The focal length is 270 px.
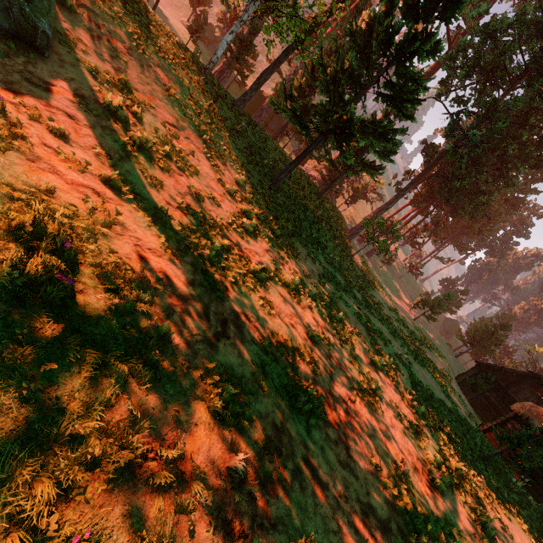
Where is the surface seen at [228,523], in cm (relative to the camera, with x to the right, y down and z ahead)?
(-48, 283, 306)

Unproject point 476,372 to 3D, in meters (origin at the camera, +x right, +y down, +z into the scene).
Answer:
(21.70, 10.65, 28.75)

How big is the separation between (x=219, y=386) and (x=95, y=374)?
1824 mm

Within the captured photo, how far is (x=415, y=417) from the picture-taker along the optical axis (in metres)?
11.4

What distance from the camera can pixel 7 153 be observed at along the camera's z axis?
170 inches

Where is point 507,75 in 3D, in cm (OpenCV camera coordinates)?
(2242, -1856, 2577)

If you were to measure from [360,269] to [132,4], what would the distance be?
85.5ft

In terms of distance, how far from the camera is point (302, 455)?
4.99 meters

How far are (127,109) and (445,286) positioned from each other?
7322cm

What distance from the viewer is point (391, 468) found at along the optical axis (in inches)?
291

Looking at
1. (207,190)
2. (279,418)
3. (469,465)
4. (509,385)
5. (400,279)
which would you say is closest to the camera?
(279,418)

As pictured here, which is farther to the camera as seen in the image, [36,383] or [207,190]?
[207,190]

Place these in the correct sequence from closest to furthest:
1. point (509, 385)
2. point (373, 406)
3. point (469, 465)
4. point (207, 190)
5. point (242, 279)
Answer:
point (242, 279)
point (373, 406)
point (207, 190)
point (469, 465)
point (509, 385)

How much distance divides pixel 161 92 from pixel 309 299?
11.1m

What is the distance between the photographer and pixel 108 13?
35.1 ft

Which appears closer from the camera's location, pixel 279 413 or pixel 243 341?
pixel 279 413

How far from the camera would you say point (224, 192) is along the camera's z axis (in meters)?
12.0

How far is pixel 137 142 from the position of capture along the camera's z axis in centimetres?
830

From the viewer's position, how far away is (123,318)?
3.80 m

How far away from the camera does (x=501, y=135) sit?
3144 centimetres

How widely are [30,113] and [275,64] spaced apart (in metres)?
17.3

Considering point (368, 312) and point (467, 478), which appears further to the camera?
point (368, 312)

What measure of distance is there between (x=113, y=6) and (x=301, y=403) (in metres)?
16.3
